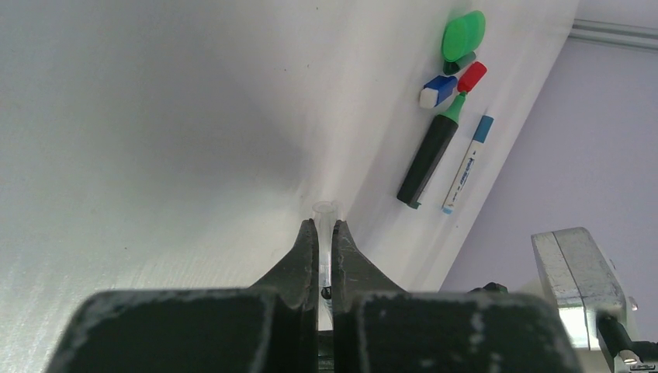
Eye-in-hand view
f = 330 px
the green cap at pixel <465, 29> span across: 32 mm
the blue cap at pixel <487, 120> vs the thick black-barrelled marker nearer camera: the thick black-barrelled marker
